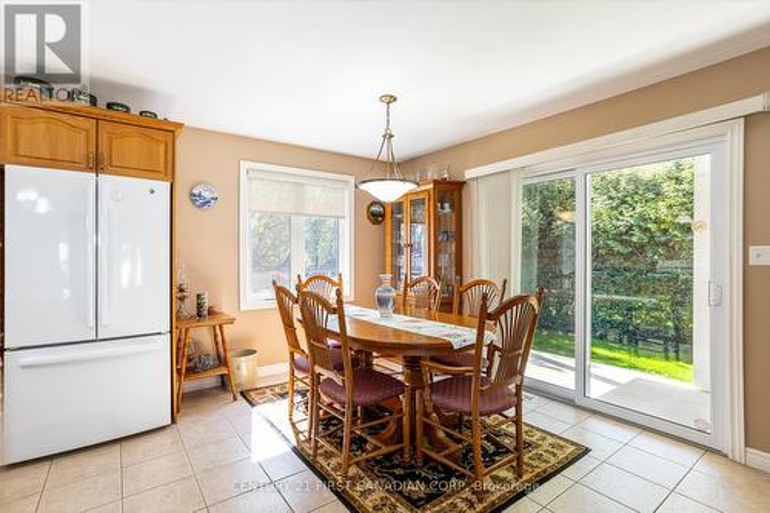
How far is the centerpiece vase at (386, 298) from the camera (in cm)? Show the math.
Endpoints: (384, 273), (384, 317)
True size ≈ 32.7 cm
Size in the image = 317 − 273 = 44 px
Focal length ≈ 370 px
Depth = focal length × true size / size in the image = 370 × 32.7 / 44 = 275.0 cm
